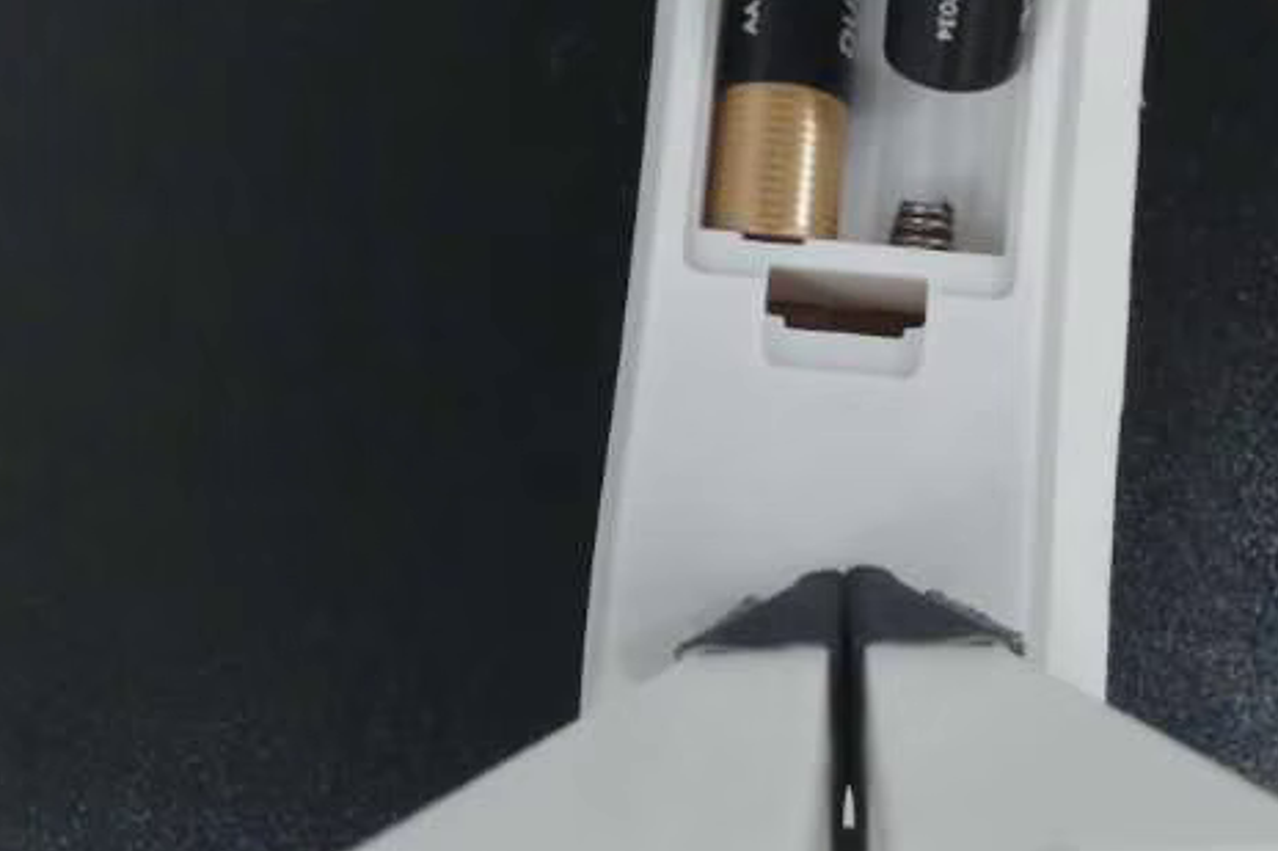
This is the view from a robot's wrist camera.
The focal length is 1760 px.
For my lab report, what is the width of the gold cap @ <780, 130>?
Somewhere near 1.3 cm.
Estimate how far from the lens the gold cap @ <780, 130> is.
I'd estimate 17.6 cm.
